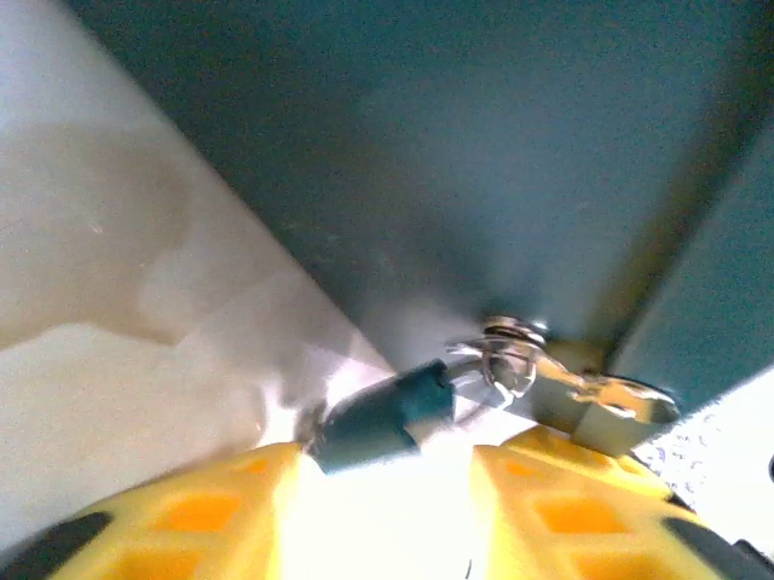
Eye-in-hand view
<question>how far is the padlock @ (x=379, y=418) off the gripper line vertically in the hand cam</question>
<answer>0.6cm up.</answer>
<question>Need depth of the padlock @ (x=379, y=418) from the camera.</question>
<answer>Roughly 9.8cm.</answer>
